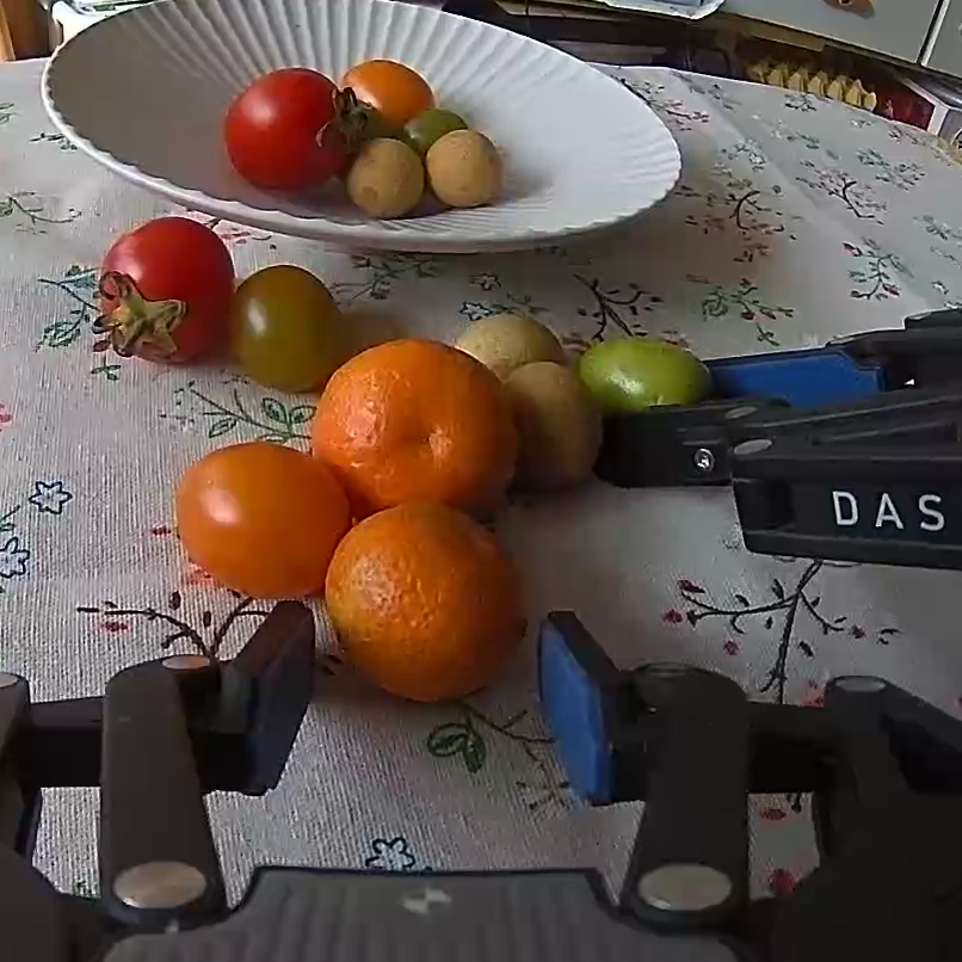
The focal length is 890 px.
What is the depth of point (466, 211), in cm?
27.0
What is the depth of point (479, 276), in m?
0.260
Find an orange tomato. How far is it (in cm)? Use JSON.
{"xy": [260, 519], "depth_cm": 15.9}
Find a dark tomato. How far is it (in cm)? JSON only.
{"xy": [283, 321], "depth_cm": 20.6}
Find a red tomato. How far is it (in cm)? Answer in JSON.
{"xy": [166, 287], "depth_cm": 20.0}
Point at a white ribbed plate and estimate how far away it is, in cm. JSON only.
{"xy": [571, 179], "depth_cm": 28.0}
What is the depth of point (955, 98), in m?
1.356
